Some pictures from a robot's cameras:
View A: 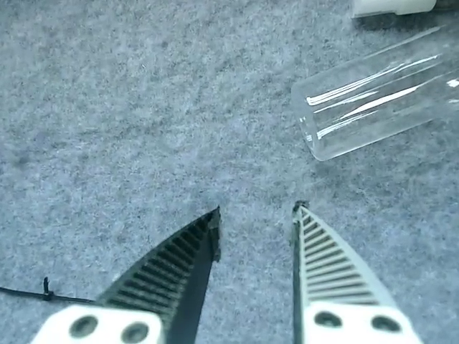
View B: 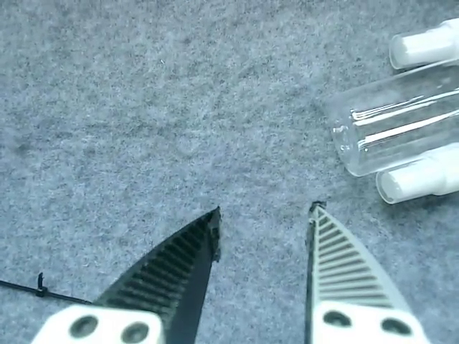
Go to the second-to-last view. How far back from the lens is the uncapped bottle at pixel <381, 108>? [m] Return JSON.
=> {"estimate_m": 0.182}
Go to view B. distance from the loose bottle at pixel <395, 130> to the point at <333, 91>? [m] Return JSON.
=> {"estimate_m": 0.039}
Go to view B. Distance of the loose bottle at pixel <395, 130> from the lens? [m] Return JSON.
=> {"estimate_m": 0.178}
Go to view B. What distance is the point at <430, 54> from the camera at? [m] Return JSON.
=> {"estimate_m": 0.167}
